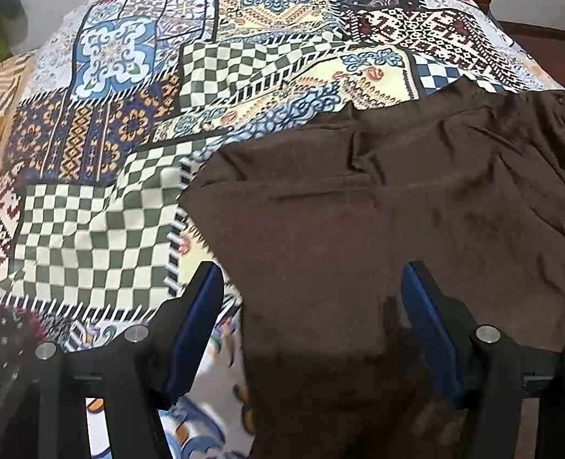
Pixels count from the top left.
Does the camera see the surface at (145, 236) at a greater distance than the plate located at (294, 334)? I don't see the plate anywhere in the frame.
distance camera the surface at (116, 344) about 75 millimeters
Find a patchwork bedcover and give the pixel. (121, 93)
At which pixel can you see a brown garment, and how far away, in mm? (421, 202), 183 millimeters
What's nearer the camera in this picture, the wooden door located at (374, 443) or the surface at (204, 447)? I can't see the wooden door here.
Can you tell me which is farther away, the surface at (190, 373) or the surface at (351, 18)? the surface at (351, 18)
